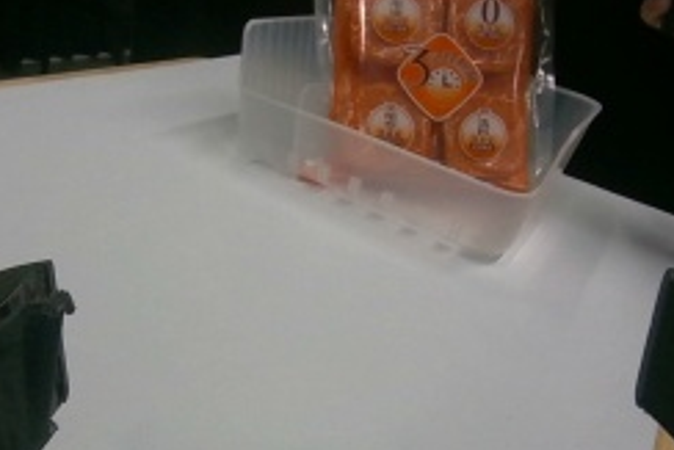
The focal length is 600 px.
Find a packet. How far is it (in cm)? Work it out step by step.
Pixel: (432, 4)
Edge pixels: (332, 63), (548, 63)
Size in pixels = 548 - 332 = 216 px
True size ~ 14.5 cm
Distance from the camera = focal length * true size / size in pixels = 600 * 14.5 / 216 = 40.3 cm
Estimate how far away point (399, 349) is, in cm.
29.1
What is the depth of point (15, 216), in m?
0.32
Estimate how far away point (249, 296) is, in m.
0.30
